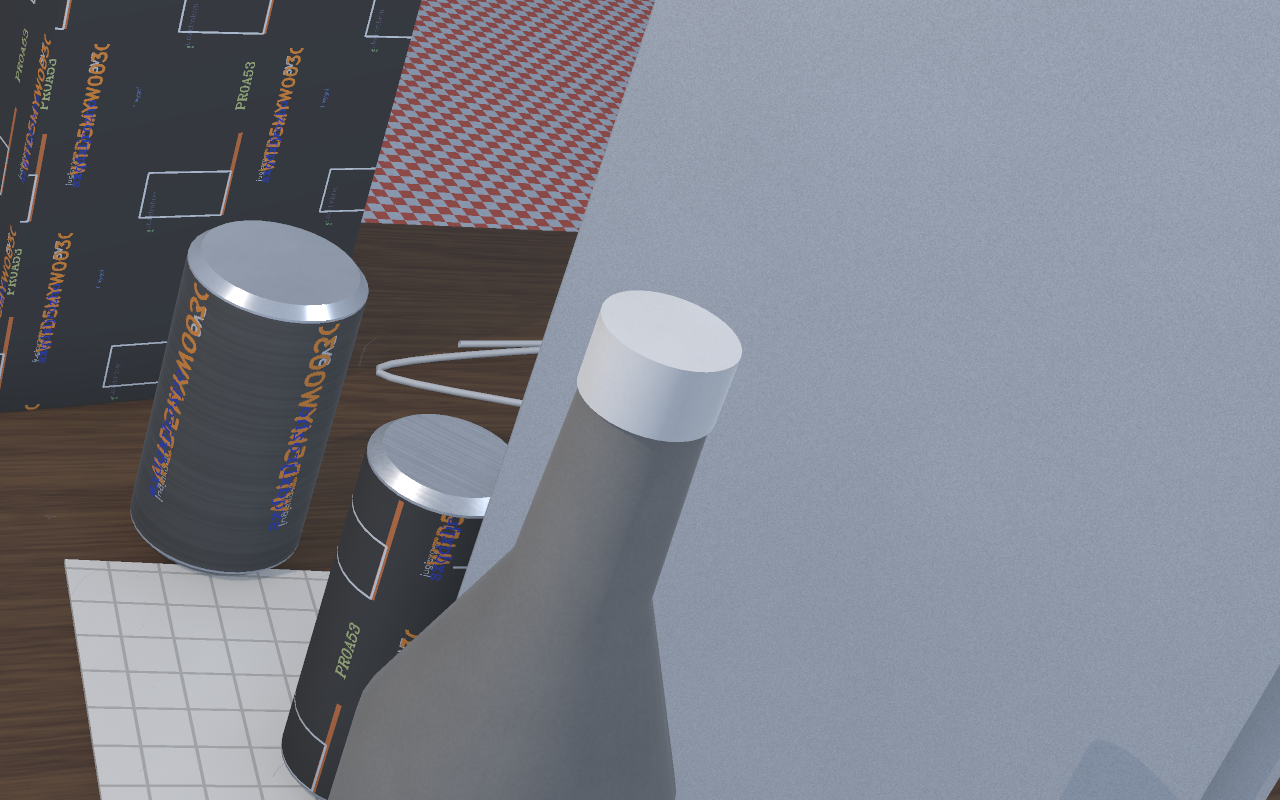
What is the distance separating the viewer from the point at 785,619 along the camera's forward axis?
579mm

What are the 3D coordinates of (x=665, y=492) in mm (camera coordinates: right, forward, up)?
(5, 436, -19)

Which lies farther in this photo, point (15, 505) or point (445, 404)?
point (445, 404)

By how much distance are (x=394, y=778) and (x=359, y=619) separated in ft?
0.732

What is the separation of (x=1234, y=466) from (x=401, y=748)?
0.682 feet

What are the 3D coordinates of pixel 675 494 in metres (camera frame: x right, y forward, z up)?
(0.007, 0.438, -0.019)

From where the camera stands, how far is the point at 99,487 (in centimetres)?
83.1

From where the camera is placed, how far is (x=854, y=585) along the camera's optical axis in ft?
1.856

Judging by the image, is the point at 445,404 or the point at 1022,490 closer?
the point at 1022,490

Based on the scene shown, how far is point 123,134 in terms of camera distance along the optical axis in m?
0.807

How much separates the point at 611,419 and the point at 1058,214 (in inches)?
5.53

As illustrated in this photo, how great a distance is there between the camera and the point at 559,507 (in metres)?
0.440

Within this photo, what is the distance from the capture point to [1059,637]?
0.545 metres

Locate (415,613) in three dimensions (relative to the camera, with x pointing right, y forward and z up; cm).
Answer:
(-7.1, 67.3, -6.8)

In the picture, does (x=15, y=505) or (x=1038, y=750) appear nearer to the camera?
(x=1038, y=750)

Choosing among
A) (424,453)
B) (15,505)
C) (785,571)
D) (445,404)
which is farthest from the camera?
(445,404)

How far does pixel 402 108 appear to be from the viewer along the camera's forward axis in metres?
3.288

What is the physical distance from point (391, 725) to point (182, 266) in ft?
1.423

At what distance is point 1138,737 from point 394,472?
0.242m

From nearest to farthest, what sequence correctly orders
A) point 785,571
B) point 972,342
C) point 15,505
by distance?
point 972,342, point 785,571, point 15,505

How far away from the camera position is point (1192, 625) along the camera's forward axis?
52.7 centimetres

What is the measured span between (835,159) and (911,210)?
0.075ft

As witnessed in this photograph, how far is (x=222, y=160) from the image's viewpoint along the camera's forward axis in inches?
33.06
